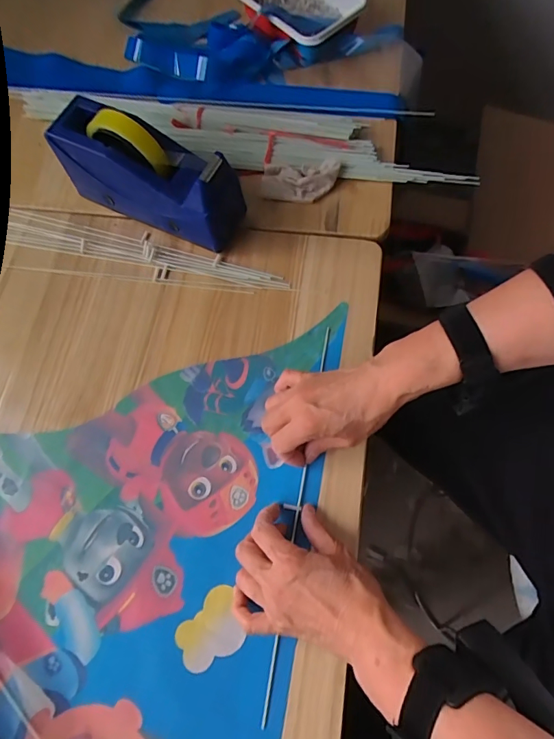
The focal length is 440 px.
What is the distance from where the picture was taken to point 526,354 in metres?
0.315

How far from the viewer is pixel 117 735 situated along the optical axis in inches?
14.36

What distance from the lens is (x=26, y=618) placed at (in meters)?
0.397

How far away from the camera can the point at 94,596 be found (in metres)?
0.401

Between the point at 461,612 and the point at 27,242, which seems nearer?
the point at 27,242

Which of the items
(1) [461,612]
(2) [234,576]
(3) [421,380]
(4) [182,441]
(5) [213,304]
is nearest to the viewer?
(3) [421,380]

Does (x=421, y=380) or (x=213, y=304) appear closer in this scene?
(x=421, y=380)

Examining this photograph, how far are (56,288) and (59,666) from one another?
37.6 centimetres

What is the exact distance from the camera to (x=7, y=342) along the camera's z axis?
48.8cm

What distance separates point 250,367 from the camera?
0.469 metres

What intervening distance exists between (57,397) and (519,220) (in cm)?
119.5

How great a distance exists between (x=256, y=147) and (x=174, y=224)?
155 millimetres

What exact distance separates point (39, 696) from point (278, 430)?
0.984 feet

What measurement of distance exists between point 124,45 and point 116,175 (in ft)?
0.918

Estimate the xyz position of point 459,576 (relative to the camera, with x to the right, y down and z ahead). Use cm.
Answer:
(35.1, 39.9, 85.1)

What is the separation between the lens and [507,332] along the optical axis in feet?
1.027

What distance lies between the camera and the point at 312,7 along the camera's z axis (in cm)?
64.9

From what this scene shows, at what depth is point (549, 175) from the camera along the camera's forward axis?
1019 mm

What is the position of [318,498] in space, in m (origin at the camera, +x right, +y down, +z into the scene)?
(0.039, 0.122, 0.419)

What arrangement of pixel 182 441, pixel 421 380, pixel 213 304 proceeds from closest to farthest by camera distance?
pixel 421 380, pixel 182 441, pixel 213 304

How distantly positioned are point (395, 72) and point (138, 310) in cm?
52.3

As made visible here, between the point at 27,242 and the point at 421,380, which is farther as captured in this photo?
the point at 27,242

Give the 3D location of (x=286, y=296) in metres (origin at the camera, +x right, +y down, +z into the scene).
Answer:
(0.010, -0.082, 0.494)
